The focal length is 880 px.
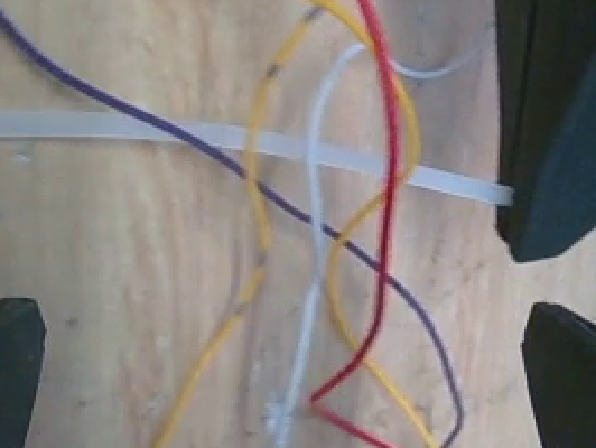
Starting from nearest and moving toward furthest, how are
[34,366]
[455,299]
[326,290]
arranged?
[34,366] < [326,290] < [455,299]

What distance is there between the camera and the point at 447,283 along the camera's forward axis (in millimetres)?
270

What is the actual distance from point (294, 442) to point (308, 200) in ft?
0.20

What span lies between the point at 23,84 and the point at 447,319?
6.29 inches

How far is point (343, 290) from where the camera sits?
0.23 meters

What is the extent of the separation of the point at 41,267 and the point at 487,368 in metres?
0.18

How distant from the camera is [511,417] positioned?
0.31 metres

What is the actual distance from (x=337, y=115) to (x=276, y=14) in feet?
0.11

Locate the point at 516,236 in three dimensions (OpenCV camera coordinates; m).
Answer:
(0.049, 0.003, 0.198)

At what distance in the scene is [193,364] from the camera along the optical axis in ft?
0.62

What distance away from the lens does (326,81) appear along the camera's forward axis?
0.714 feet

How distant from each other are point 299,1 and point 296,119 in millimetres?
28

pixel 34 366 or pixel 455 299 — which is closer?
pixel 34 366

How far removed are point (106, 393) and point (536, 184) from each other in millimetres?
97

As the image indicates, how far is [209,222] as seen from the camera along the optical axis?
0.19 meters

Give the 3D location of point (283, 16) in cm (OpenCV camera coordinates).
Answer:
(-0.3, -4.8, 20.4)

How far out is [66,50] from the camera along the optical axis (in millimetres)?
160

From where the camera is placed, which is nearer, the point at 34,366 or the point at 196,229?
the point at 34,366

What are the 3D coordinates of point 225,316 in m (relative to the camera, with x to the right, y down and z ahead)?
(-0.016, 0.021, 0.195)

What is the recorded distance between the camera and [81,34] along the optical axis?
0.531ft

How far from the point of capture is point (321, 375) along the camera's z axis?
0.22 meters

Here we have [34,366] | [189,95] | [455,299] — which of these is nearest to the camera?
[34,366]

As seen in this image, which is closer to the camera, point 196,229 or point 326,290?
point 196,229
